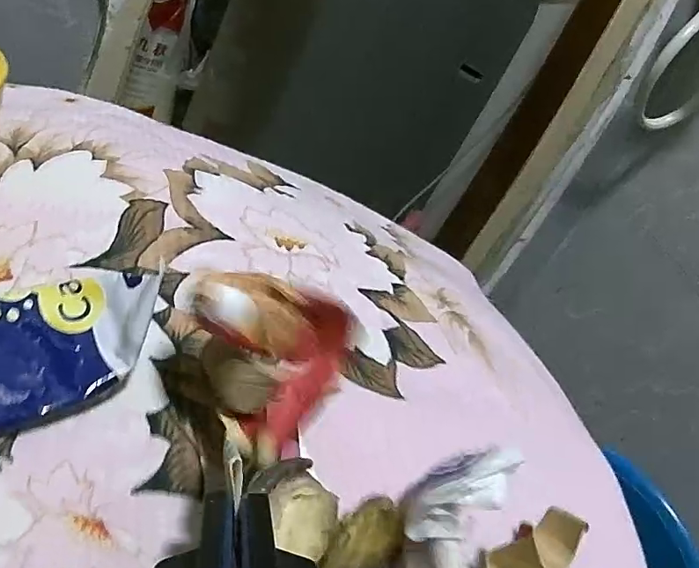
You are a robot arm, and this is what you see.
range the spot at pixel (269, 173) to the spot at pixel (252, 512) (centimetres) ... 20.8
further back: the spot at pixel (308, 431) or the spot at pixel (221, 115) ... spot at pixel (221, 115)
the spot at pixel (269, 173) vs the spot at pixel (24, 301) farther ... spot at pixel (269, 173)
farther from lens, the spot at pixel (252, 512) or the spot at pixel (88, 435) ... spot at pixel (88, 435)
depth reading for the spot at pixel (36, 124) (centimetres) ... 21.3
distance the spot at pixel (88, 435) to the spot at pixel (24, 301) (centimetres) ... 4.6
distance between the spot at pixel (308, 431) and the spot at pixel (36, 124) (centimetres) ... 18.4
